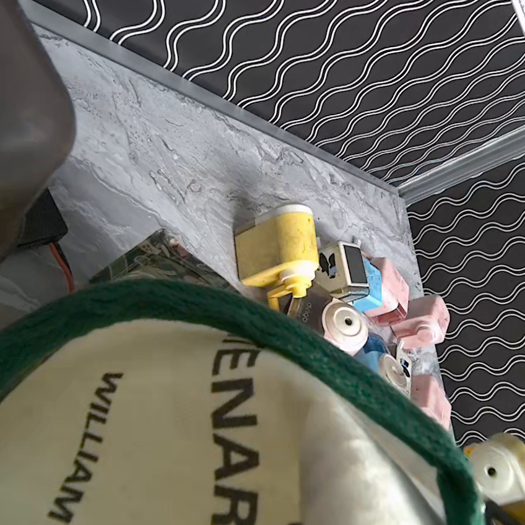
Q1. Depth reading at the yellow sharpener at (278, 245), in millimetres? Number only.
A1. 410

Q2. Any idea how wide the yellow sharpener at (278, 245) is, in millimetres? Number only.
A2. 88

